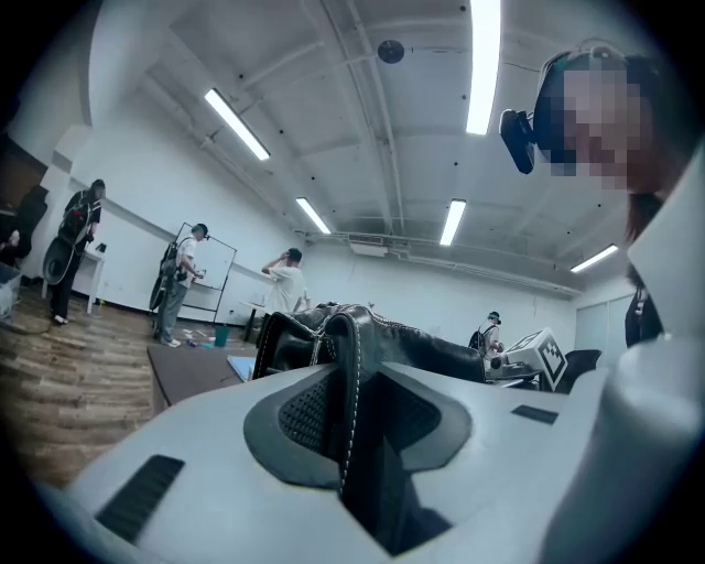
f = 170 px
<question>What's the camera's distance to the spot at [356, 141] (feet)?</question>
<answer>7.2 ft.</answer>
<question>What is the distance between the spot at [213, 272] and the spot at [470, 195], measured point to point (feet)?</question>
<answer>Approximately 17.5 ft.</answer>
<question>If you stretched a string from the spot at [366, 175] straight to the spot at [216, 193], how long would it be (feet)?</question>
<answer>approx 10.0 ft</answer>
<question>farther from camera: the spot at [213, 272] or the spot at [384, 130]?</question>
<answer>the spot at [213, 272]</answer>
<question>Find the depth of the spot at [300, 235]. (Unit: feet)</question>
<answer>About 17.3 ft from the camera.</answer>
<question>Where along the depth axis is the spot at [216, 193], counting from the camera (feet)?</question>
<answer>Estimated at 8.4 ft.</answer>
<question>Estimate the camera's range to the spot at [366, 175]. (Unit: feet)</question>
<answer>That's 9.4 ft.</answer>
